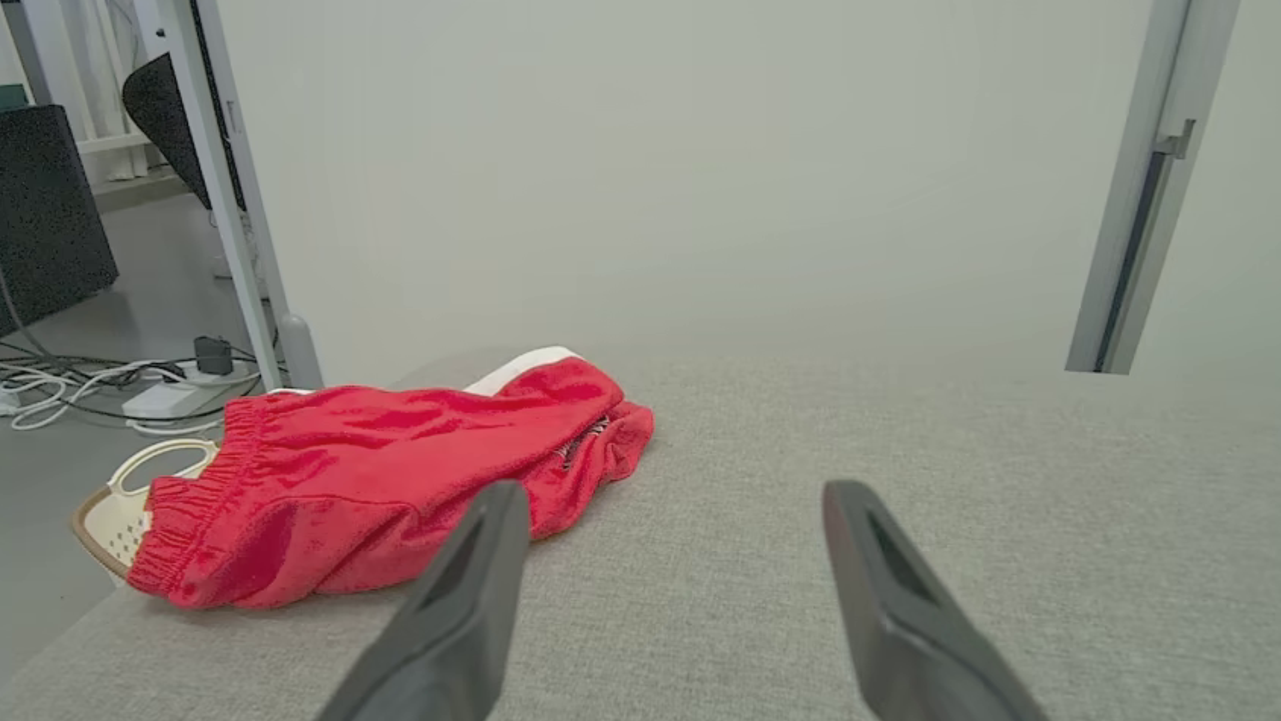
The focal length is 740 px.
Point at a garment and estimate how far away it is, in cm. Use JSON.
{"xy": [372, 478], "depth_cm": 27.5}
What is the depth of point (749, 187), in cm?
78.6
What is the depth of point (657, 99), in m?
0.763
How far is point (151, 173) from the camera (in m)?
2.612
